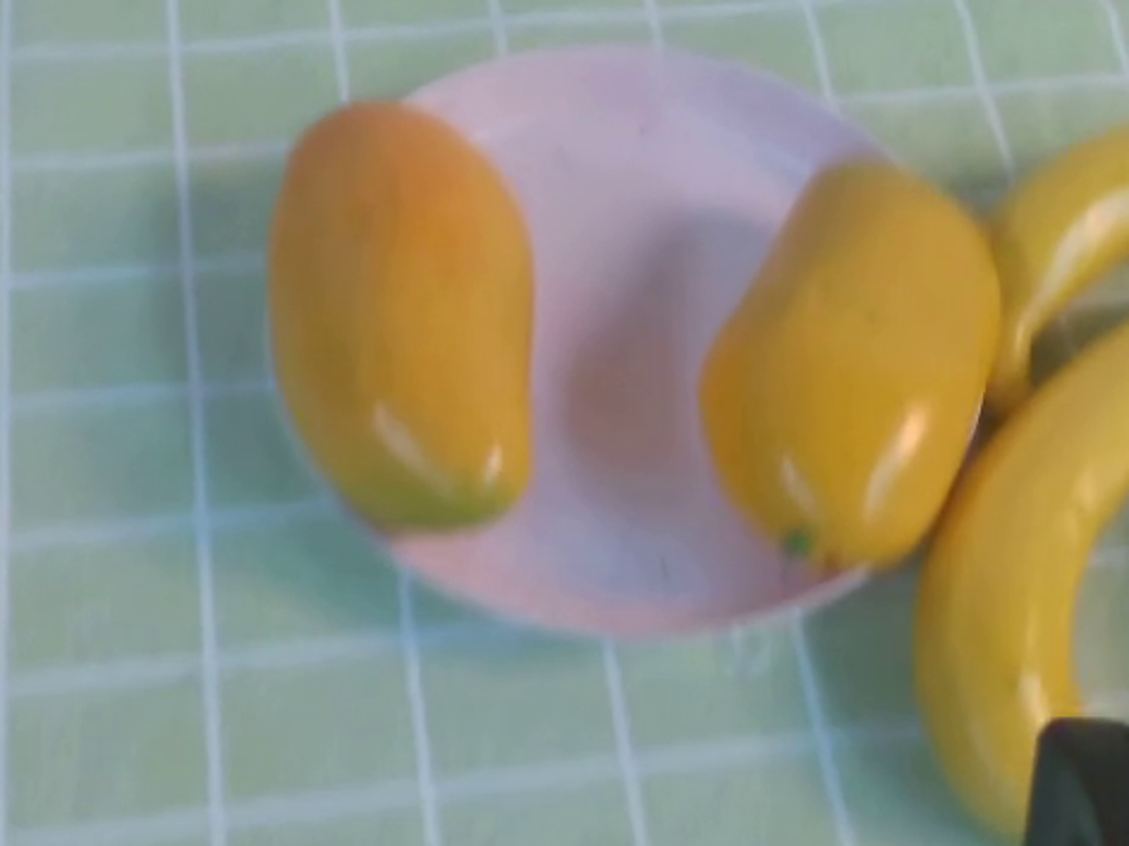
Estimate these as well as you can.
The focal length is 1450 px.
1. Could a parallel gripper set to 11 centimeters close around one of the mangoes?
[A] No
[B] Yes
[B] Yes
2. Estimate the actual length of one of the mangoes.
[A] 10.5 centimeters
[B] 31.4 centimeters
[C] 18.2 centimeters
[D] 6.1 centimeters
[A] 10.5 centimeters
